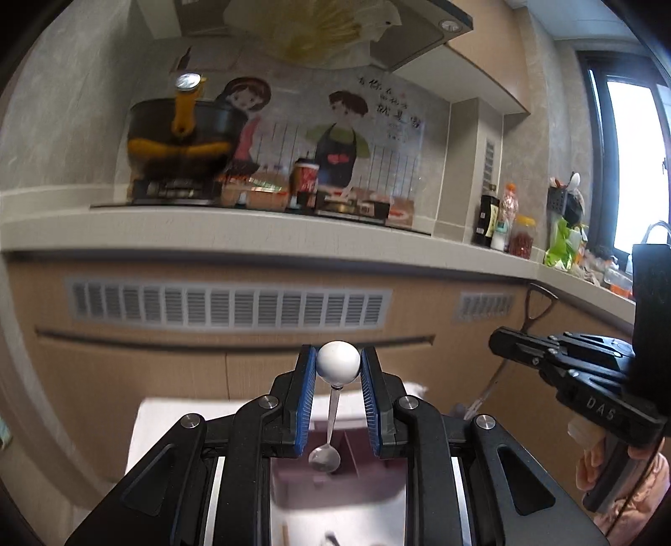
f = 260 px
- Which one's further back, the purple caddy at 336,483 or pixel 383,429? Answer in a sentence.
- Out of the purple caddy at 336,483 and pixel 383,429, the one further from the camera is the purple caddy at 336,483.
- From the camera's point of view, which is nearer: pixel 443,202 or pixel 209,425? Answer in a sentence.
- Comparing how far pixel 443,202 and pixel 209,425 are from the camera, the nearer is pixel 209,425.
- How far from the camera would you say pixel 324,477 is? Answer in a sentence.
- Seen from the camera, pixel 324,477 lies at a depth of 0.213 m.
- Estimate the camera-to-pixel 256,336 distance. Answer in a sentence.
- Seen from the camera, pixel 256,336 lies at a depth of 0.397 m.
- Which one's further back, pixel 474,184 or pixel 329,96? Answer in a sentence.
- Seen from the camera, of pixel 474,184 and pixel 329,96 the further one is pixel 474,184.
